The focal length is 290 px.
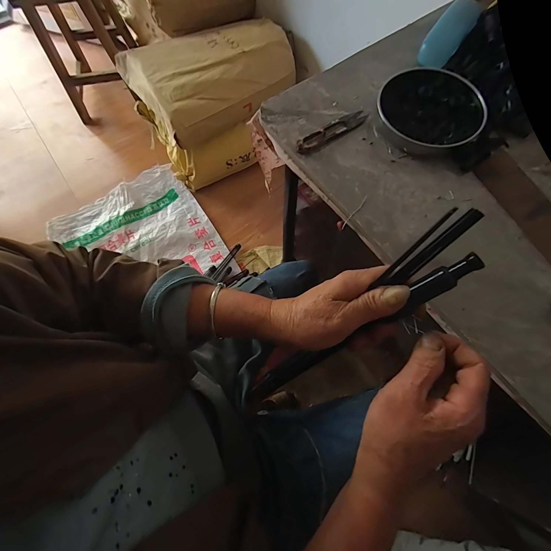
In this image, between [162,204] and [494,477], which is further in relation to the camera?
[162,204]

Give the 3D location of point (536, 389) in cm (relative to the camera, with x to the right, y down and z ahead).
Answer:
(26.7, 11.7, 30.0)

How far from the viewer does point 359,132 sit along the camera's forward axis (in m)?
0.42

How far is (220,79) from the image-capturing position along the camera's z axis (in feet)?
3.62

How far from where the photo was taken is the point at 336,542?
215 mm

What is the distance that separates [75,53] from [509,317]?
83.70 inches

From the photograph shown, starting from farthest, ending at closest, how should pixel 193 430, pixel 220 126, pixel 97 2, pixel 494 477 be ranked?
pixel 97 2 → pixel 220 126 → pixel 494 477 → pixel 193 430

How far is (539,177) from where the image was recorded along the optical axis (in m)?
0.39

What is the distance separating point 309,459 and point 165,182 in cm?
125.6

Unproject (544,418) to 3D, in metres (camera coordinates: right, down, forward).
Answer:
(0.272, 0.145, 0.296)

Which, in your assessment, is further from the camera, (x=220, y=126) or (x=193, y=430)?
(x=220, y=126)

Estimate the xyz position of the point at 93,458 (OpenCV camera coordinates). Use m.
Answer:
(-0.112, 0.113, 0.181)

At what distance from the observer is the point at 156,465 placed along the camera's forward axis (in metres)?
0.23

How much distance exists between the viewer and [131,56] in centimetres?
117.4

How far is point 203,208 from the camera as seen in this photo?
4.263 ft

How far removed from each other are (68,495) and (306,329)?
0.18 metres

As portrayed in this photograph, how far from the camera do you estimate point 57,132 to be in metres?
1.52

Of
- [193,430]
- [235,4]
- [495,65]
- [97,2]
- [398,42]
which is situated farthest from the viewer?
[97,2]

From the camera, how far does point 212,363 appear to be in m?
0.46

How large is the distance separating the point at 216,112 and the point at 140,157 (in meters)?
0.62

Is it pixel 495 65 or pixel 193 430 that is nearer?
pixel 193 430

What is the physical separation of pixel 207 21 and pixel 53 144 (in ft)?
3.24

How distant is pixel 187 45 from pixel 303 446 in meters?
1.37
